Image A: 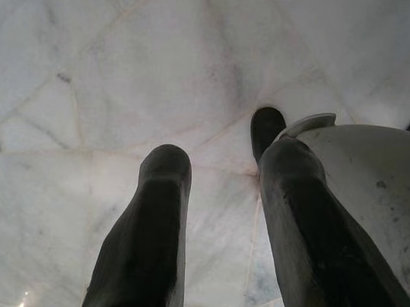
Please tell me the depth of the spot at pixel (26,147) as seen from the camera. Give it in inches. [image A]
25.7 inches

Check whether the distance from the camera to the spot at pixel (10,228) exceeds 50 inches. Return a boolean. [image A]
false

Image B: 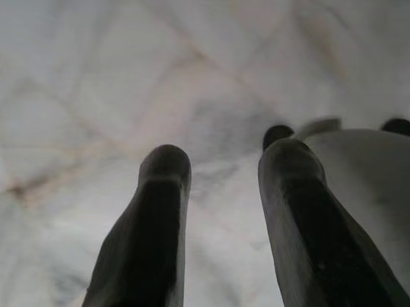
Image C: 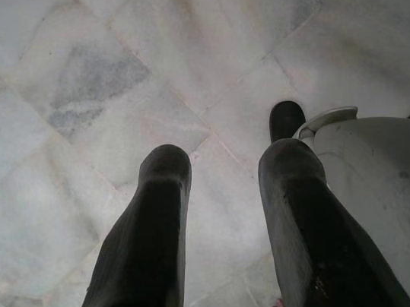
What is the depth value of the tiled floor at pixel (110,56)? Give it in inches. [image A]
23.5 inches

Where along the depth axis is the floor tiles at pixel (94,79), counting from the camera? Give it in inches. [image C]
24.6 inches

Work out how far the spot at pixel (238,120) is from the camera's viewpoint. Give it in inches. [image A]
23.0 inches

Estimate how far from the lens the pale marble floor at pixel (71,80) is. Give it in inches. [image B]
24.3 inches

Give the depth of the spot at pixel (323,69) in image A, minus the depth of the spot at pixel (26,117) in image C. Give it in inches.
-3.4 inches

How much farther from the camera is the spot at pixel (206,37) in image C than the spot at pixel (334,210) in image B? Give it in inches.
20.2 inches

